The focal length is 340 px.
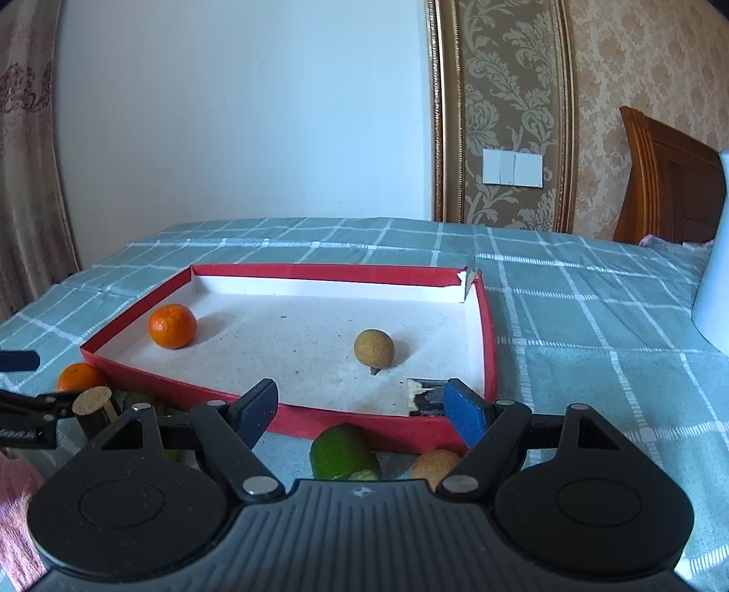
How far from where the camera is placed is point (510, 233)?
0.548m

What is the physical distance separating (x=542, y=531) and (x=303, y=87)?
95.1 cm

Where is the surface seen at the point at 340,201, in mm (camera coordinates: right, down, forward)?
(-57, -277, 892)

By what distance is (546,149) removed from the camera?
2.421ft

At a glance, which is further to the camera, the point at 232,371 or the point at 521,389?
the point at 232,371

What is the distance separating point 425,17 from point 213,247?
2.388ft

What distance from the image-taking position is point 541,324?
0.291 metres

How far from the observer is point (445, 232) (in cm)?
55.8

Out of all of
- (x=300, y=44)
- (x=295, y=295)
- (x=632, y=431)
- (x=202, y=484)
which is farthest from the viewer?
(x=300, y=44)

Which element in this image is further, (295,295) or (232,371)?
(295,295)

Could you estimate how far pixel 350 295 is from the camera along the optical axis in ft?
1.123

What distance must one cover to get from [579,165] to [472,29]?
494 millimetres

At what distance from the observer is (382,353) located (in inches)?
9.35

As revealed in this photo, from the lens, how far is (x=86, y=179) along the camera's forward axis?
81.8 centimetres

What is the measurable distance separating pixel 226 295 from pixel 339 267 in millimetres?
137

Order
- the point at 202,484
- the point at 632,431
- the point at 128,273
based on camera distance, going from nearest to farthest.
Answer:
the point at 202,484 → the point at 632,431 → the point at 128,273

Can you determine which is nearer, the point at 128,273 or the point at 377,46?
the point at 128,273

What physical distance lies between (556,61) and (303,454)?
3.348ft

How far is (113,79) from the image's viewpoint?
0.686 metres

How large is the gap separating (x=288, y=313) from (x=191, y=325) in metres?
0.094

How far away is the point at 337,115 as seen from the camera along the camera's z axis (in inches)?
31.08

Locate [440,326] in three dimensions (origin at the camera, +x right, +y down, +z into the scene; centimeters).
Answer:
(6.9, 2.0, 29.2)

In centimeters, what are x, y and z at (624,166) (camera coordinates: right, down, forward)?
(84.2, -44.0, 78.1)
